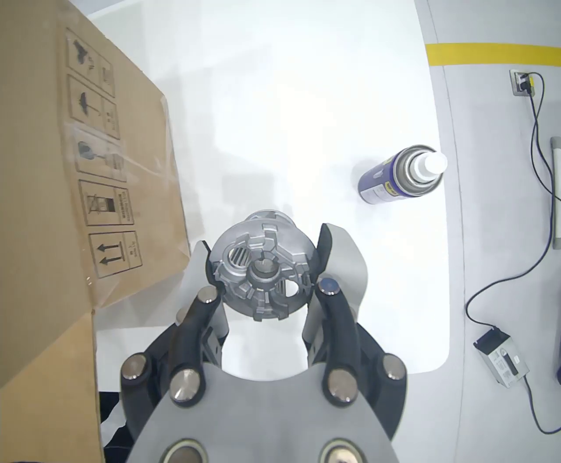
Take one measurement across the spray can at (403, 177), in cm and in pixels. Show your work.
Actual span ≈ 4.3 cm
Endpoints: (393, 156), (413, 197)
Apparent span = √((413 − 393)² + (197 − 156)²) = 46 px
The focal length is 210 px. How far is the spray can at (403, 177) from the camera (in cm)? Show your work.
Distance = focal length × actual span ÷ apparent span = 210 × 4.3 ÷ 46 = 19.6 cm
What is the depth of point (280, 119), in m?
0.273
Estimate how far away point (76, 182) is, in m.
0.137
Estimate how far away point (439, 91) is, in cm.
79.7
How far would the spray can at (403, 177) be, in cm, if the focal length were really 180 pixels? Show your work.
Distance = focal length × actual span ÷ apparent span = 180 × 4.3 ÷ 46 = 16.8 cm
